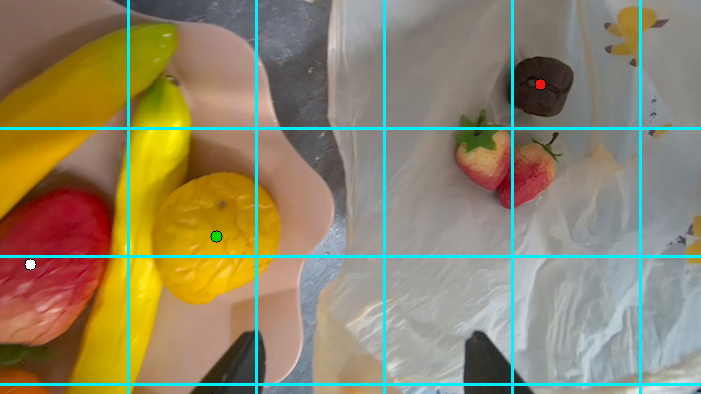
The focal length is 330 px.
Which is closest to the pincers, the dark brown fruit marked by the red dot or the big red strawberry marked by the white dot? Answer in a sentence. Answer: That's the big red strawberry.
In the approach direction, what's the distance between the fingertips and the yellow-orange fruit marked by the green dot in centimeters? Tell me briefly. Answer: Roughly 7.0 centimeters ahead of the tips.
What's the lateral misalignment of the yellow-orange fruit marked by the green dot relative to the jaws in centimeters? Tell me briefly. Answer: Approximately 7.0 centimeters left.
